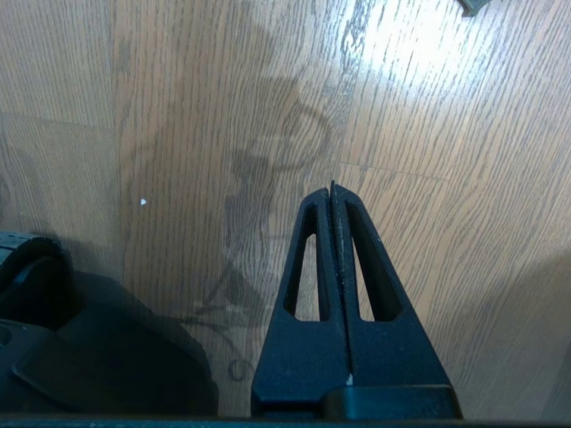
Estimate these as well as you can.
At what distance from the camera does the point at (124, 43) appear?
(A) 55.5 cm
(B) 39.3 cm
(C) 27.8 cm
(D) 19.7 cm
(B)
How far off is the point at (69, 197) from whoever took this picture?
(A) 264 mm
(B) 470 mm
(B)
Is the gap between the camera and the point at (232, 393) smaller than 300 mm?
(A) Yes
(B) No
(B)
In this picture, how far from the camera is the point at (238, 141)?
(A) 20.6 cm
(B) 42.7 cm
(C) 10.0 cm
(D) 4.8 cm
(B)
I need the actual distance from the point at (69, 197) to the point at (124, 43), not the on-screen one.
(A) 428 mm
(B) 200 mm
(B)
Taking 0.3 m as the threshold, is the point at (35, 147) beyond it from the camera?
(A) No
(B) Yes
(B)
